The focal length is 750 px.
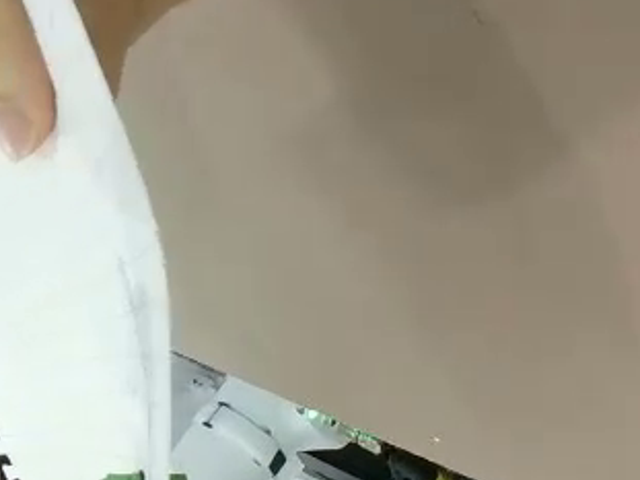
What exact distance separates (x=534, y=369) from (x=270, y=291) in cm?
19.2

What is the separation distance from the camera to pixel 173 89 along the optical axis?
14.55 inches

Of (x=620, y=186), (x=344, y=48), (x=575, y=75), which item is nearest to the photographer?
(x=575, y=75)

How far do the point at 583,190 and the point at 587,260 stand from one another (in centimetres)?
3.8

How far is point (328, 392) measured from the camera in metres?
0.57

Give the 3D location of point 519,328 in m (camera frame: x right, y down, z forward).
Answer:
(0.096, 0.040, 0.349)

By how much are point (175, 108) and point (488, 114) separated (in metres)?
0.18

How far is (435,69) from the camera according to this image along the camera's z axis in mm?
260

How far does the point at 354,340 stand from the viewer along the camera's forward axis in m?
0.47

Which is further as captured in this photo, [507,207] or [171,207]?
[171,207]

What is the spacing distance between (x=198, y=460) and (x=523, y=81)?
2.047 ft

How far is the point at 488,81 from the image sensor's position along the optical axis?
0.25 metres

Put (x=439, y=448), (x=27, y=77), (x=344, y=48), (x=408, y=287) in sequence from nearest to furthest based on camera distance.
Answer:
1. (x=27, y=77)
2. (x=344, y=48)
3. (x=408, y=287)
4. (x=439, y=448)

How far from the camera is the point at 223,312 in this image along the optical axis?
575mm

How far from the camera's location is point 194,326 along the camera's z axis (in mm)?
649

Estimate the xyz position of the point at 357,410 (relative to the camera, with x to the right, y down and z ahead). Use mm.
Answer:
(30, 130, 566)

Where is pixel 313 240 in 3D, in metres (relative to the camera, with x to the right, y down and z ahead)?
(-0.003, 0.000, 0.405)

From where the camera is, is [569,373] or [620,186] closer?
[620,186]

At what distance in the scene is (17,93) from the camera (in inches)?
5.95

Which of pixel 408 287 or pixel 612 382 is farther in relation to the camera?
pixel 408 287

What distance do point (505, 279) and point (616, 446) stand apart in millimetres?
125

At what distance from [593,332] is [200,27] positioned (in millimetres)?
216

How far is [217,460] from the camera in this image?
2.497ft
